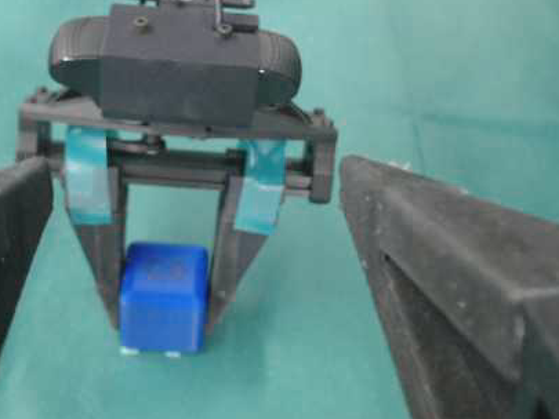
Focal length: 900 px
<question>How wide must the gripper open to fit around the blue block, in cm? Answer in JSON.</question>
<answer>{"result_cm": 3.8}</answer>
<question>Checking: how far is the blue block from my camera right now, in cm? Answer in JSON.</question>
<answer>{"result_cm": 39.4}</answer>
